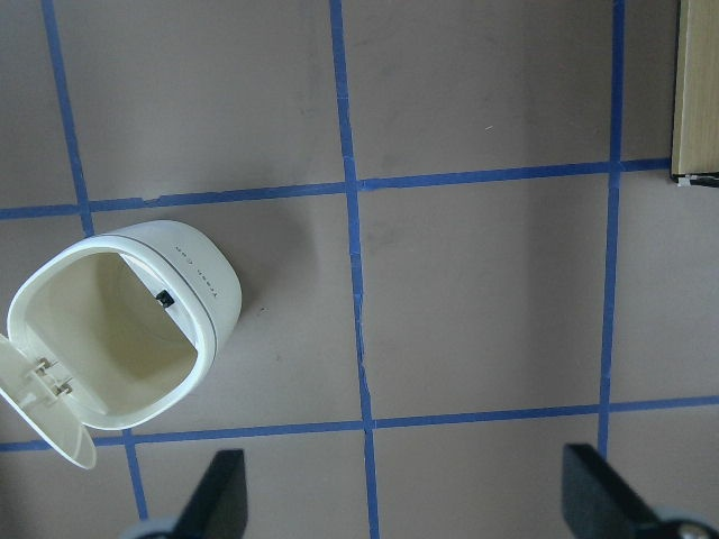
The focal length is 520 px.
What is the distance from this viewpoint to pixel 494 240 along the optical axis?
475 millimetres

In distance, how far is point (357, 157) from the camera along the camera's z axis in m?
0.458

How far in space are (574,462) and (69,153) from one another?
0.475 m

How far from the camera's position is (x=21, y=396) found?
330 millimetres

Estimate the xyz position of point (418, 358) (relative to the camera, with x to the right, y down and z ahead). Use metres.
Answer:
(0.051, 0.090, 0.503)

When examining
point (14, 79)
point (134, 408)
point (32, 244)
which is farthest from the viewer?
point (32, 244)

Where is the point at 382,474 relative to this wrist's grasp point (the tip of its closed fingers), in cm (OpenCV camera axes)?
(0.6, 15.4, 37.4)

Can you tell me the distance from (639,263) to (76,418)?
48.3 centimetres

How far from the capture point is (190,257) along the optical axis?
39.9cm

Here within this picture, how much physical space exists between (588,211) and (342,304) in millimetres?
240

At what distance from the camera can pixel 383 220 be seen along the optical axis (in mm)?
471

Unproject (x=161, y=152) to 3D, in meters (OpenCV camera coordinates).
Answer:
(-0.180, -0.100, 0.457)

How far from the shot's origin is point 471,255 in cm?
47.8

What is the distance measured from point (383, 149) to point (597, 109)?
0.187 m

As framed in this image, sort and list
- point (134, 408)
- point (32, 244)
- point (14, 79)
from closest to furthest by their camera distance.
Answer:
point (134, 408) < point (14, 79) < point (32, 244)

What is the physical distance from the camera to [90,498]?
1.777 ft

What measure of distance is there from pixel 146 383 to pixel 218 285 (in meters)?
0.110

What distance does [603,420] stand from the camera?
51.9cm

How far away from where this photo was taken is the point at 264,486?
53.7cm

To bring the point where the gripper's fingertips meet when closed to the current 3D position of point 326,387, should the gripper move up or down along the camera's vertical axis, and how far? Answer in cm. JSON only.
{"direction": "down", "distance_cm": 6.0}

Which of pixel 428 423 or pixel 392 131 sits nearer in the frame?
pixel 392 131

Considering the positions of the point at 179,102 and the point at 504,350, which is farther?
the point at 504,350

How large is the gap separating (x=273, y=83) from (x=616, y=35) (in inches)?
11.45

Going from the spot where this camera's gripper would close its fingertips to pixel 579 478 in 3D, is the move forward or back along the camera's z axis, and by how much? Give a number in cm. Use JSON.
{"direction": "back", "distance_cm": 2.6}

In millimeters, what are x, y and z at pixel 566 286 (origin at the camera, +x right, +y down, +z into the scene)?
(187, 20, 485)

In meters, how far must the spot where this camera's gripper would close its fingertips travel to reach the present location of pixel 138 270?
0.263

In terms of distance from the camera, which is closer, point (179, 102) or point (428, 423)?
point (179, 102)
